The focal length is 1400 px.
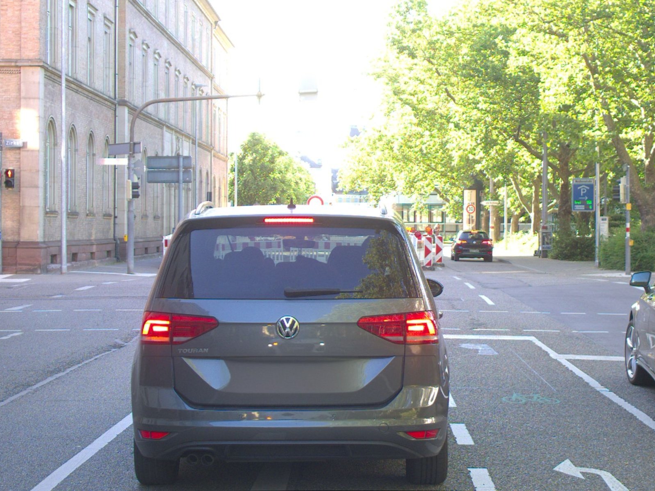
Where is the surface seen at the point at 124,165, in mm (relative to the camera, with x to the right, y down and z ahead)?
(-7461, -2901, 51601)

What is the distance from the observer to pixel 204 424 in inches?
286

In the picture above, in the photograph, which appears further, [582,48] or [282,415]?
[582,48]

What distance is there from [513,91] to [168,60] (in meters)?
15.1

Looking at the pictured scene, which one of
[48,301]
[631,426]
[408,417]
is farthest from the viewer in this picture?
[48,301]

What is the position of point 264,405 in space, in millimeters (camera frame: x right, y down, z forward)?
(-327, 824, 7263)

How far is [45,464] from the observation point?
8.90 meters

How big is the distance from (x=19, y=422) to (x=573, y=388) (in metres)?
5.19

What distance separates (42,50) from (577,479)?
33.6 metres

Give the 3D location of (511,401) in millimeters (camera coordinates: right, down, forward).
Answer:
(1576, 1330, 12035)

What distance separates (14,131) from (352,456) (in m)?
34.0

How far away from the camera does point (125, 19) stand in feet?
167

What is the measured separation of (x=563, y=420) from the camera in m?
10.9

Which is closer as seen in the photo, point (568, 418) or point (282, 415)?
point (282, 415)

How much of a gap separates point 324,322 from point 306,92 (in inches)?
1430

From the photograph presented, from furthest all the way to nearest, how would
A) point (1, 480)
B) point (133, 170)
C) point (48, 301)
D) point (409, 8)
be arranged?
point (409, 8) → point (133, 170) → point (48, 301) → point (1, 480)

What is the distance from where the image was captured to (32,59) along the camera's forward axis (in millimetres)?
39847

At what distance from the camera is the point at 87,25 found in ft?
149

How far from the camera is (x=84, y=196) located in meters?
45.4

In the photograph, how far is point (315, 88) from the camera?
142 ft

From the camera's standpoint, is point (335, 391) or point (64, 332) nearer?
point (335, 391)

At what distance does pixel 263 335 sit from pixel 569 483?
87.2 inches

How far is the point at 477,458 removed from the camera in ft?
29.5
